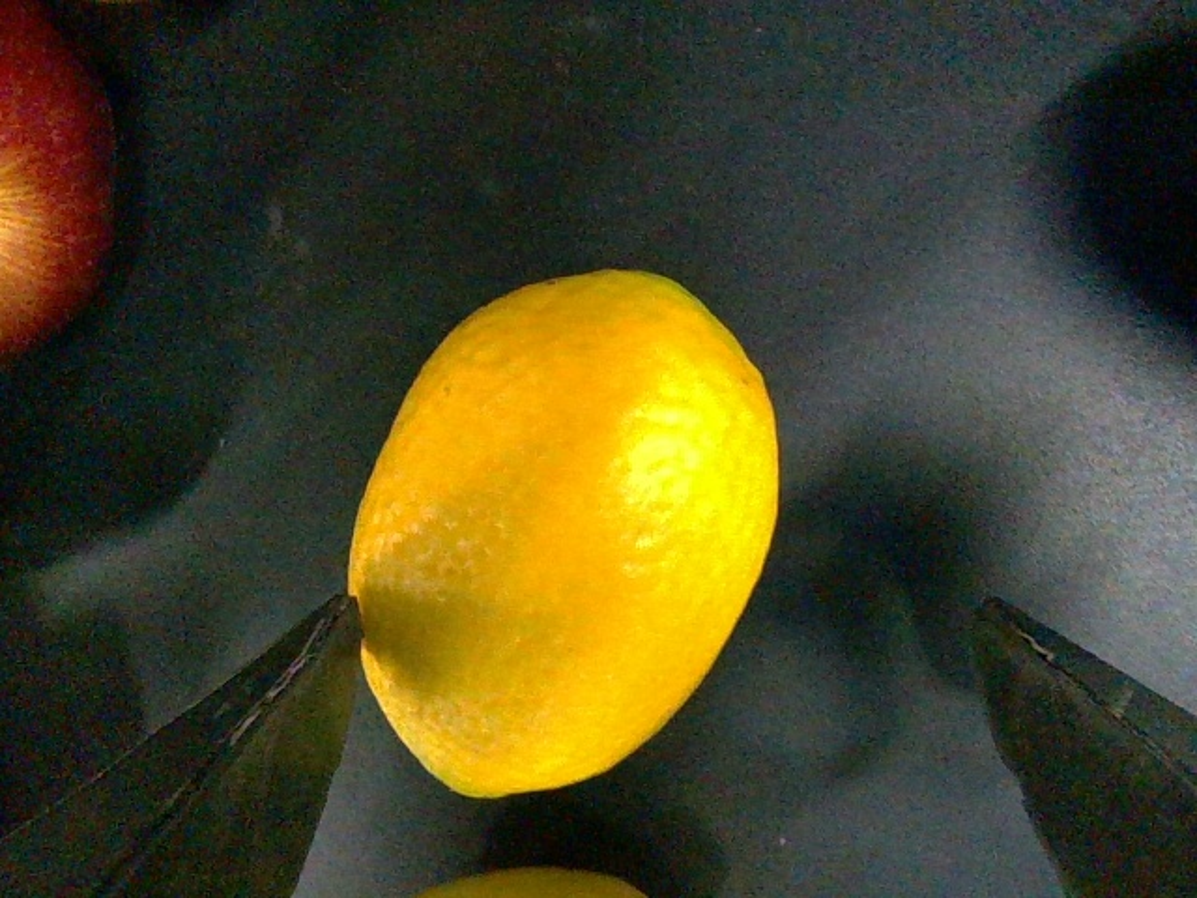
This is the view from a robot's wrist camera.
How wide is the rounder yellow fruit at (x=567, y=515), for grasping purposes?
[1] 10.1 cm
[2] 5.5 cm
[2]
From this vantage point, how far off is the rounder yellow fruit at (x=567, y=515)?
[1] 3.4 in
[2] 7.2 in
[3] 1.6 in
[1]
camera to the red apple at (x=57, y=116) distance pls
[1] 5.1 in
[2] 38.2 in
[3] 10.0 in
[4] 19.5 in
[1]
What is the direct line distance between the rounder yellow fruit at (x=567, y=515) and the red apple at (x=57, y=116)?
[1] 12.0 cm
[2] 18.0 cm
[1]
